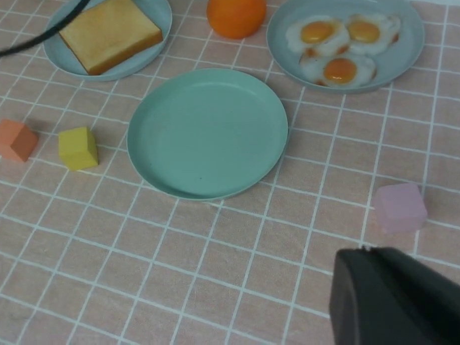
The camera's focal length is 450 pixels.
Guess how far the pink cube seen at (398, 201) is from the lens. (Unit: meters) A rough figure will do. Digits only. 0.42
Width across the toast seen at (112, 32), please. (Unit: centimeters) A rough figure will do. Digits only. 11
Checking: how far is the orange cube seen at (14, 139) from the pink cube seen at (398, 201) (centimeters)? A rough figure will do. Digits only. 42
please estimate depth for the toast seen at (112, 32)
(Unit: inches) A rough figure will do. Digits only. 24
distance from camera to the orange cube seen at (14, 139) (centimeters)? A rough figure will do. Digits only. 54
